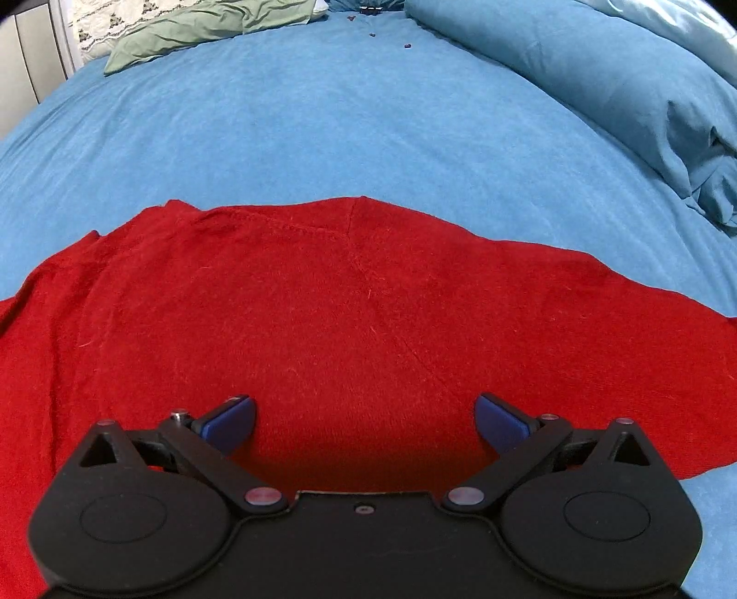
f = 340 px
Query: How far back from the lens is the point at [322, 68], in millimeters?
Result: Roughly 373 millimeters from the viewpoint.
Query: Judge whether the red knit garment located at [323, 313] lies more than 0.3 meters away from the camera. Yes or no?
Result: no
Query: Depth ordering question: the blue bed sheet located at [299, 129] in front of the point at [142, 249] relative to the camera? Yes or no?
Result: no
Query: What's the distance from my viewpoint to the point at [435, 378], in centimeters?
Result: About 13.6 centimeters.
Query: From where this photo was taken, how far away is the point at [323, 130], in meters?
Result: Somewhere near 0.259 meters.
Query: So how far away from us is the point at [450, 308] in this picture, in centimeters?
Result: It's roughly 15.5 centimeters from the lens.
